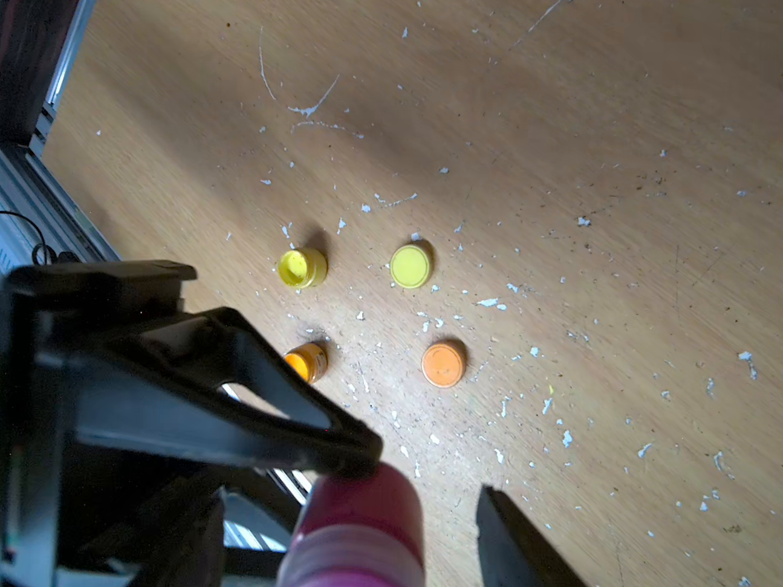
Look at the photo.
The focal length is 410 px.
From the wrist camera, does the orange lid at x=444, y=365 show up left or right of the gripper?
right
How far is the yellow lid at x=412, y=259 in front of your fingers, counting only the direction they point?
23.2 cm
Along the direction of approach, how far does the orange lid at x=444, y=365 lie ahead of the tips?
19.3 cm
I want to know how far the paint jar at x=352, y=577 is from the camera.
8.3 cm
Looking at the image, how far left or right of the fingertips is the yellow lid at x=412, y=259?
5.4 cm right
